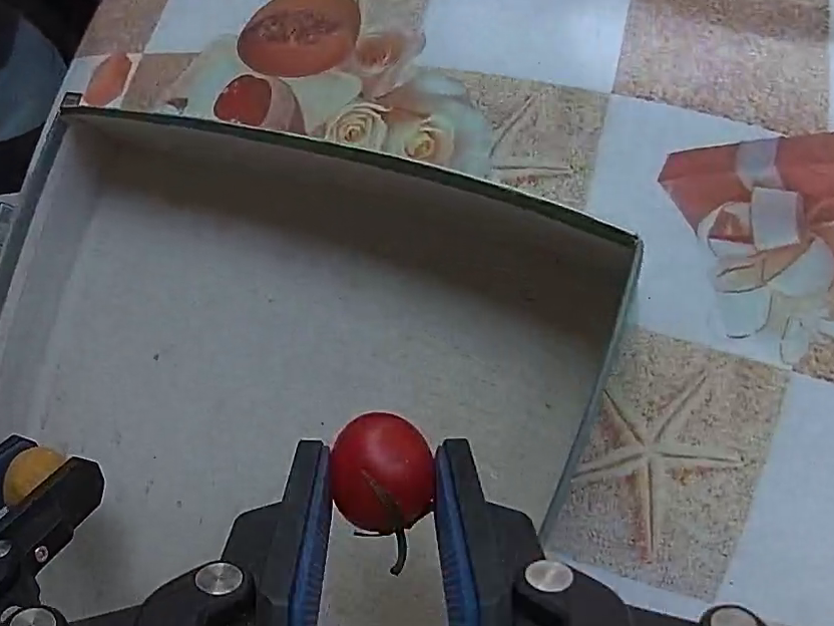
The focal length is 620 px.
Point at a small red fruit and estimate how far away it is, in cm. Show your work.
Position in the image: (380, 464)
Edges: (343, 430), (420, 518)
Size in the image = sqrt((420 - 343)^2 + (518 - 430)^2) = 117 px
Actual size: about 2.3 cm
Depth = focal length * actual size / size in the image = 620 * 2.3 / 117 = 12.2 cm
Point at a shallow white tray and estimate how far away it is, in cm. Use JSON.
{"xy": [206, 297], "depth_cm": 20.4}
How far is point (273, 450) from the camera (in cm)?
18.4
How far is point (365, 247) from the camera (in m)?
0.184
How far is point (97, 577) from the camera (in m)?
0.204
